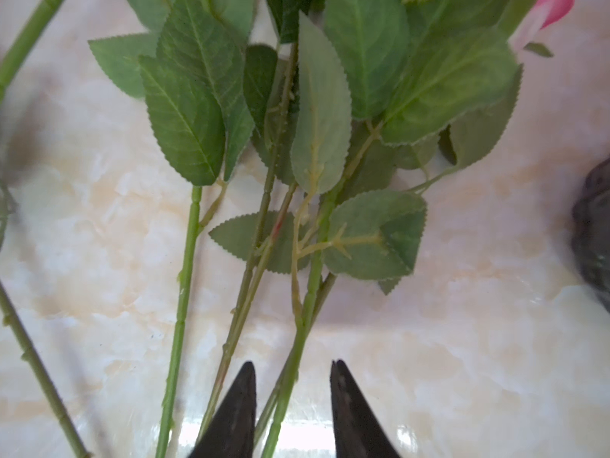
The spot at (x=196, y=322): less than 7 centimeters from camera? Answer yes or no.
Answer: no
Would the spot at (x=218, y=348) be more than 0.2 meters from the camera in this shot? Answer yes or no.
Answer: no
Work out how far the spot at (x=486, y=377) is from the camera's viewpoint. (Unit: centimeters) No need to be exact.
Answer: I'd estimate 14 centimeters.
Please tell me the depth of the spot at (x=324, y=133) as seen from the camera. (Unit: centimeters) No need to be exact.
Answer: Depth: 9 centimeters.
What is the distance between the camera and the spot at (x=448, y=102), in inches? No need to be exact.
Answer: 3 inches from the camera.
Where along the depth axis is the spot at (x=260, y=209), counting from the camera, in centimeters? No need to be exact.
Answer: I'd estimate 13 centimeters.
